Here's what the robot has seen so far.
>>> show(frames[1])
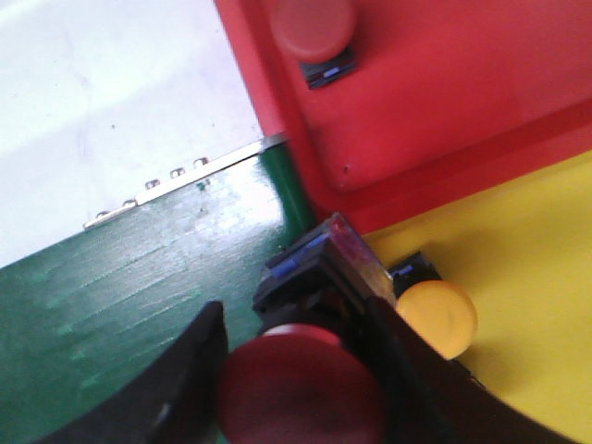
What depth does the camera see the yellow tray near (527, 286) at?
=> The depth is 28.0cm.
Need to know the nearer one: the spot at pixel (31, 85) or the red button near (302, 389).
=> The closer one is the red button near (302, 389).
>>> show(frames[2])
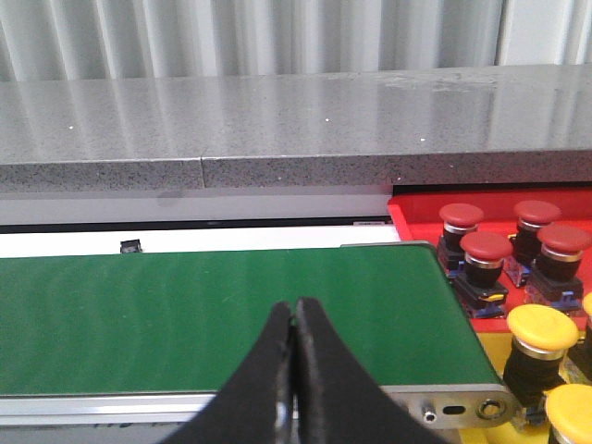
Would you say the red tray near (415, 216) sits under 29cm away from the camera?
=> No.
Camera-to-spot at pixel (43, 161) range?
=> Roughly 53.6cm.
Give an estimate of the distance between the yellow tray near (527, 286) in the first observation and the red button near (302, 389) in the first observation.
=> That's roughly 24.3cm.
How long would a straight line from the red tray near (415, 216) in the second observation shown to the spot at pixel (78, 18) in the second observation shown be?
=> My estimate is 81.6cm.
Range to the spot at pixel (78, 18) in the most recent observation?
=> It's roughly 94.3cm from the lens.
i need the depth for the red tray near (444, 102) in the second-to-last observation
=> Close to 27.5cm.
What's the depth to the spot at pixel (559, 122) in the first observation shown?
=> Its depth is about 25.6cm.
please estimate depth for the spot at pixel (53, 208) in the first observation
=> I'd say 31.0cm.
